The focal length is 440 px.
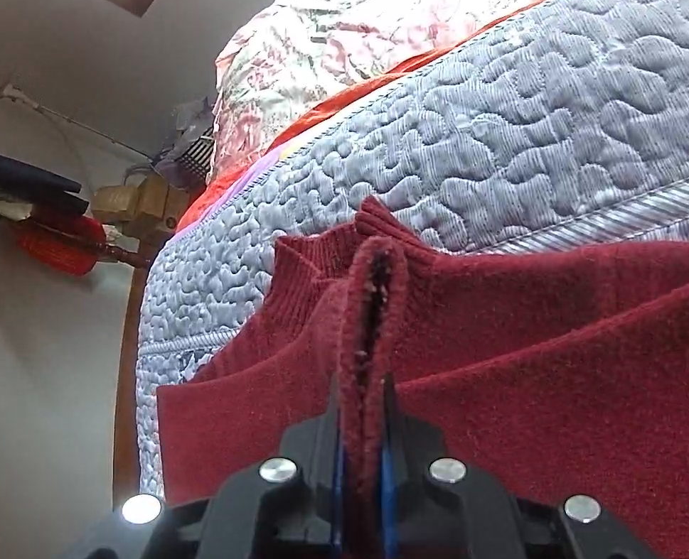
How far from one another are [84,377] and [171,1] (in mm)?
1971

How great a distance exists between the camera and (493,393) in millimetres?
188

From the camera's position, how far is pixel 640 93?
0.153m

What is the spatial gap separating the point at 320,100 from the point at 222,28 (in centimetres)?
132.5

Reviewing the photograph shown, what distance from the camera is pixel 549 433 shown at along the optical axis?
16.2 cm

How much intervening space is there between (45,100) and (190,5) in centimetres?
113.3

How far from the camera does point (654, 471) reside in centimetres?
12.4

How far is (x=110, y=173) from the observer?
2.371 meters

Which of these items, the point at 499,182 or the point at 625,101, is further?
the point at 499,182

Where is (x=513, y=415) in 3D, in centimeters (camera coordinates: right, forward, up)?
(7.5, 17.7, -6.0)

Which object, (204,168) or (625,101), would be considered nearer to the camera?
(625,101)

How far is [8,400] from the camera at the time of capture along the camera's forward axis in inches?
66.56

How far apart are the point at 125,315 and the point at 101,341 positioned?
22.6 cm

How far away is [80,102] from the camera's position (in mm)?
2045

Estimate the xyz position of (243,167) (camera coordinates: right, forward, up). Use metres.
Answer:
(-0.224, 0.930, 0.247)

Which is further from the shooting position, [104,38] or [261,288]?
[104,38]

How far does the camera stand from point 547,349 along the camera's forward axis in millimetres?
172

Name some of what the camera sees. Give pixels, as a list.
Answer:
- ribbed sleeve cuff (370, 312)
